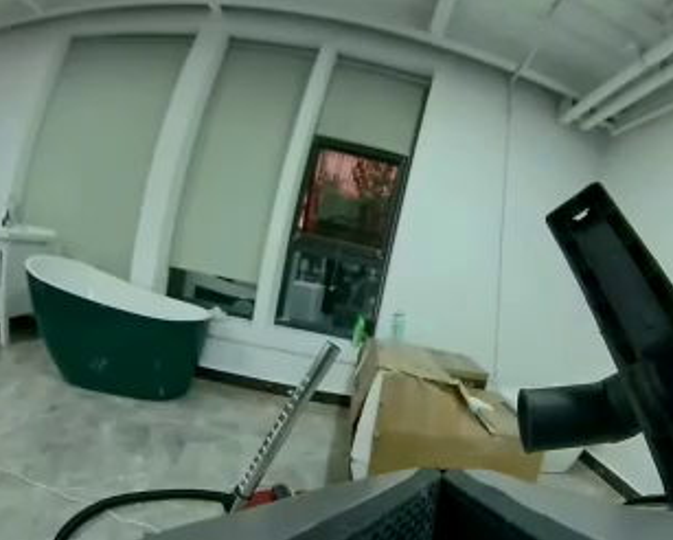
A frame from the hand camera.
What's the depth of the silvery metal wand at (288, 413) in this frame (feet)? The camera is 1.9 ft from the silvery metal wand at (288, 413).
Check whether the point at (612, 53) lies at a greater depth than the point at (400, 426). yes
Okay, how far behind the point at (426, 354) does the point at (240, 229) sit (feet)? Depth difference is 3.1 ft.
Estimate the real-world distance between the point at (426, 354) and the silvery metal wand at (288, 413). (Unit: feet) Around 3.6 ft.
